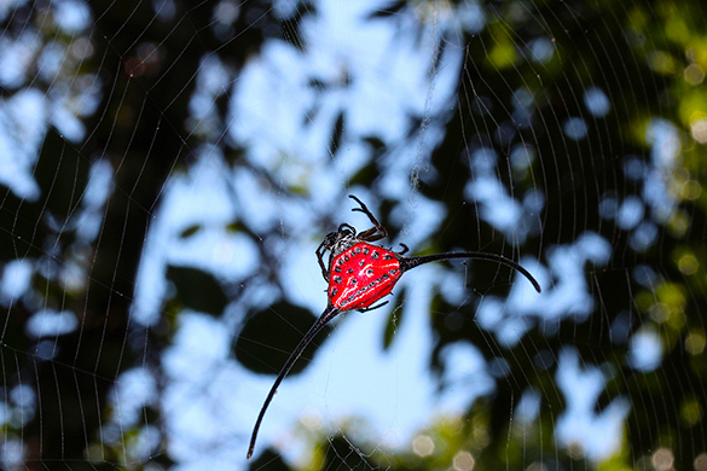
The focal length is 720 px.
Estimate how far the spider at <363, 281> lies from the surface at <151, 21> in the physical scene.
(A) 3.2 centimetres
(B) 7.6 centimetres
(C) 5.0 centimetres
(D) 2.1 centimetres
(C)
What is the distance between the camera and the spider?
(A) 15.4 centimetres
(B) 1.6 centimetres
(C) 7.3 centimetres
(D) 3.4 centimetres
(C)
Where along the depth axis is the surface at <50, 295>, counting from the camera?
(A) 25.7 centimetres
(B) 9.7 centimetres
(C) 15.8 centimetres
(B)
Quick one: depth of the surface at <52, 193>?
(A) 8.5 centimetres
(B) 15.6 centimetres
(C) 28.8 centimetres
(A)
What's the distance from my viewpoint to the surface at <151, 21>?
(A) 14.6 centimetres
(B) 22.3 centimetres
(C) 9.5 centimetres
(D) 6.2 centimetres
(C)
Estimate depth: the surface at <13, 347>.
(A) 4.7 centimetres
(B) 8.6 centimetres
(B)
